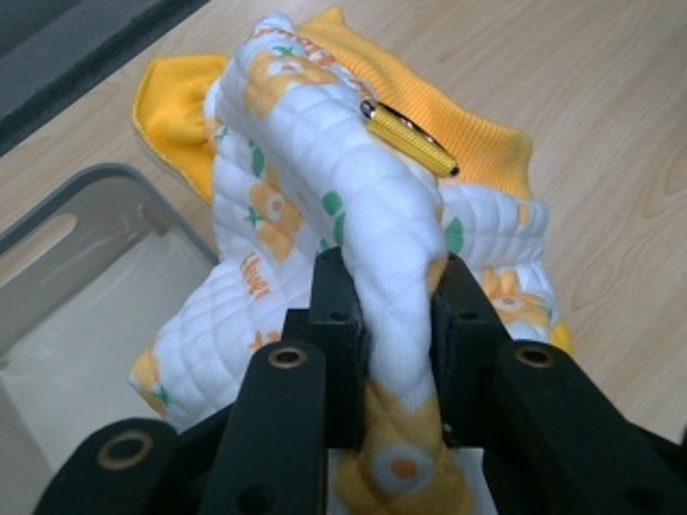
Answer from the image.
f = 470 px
[request] Point to the garment, then give the depth in millimetres.
[reply] (387, 226), 90 mm
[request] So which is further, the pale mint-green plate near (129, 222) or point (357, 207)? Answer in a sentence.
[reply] There isn't a pale mint-green plate in this view.
[request] Depth estimate for point (387, 219), please. Tell me briefly.
[reply] 90 mm from the camera.
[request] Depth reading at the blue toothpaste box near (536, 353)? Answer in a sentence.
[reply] I can't spot any blue toothpaste box.
[request] For this image, is the grey plastic bin near (11, 322) less than 600 mm away from the camera?
[reply] Yes
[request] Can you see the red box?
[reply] No
[request] Compare point (557, 71) with point (368, 389): which one is closer to the camera? Answer in a sentence.
[reply] It's point (368, 389).
